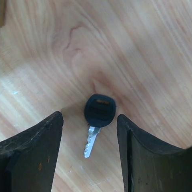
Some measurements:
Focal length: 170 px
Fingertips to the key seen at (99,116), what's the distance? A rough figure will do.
1 centimetre

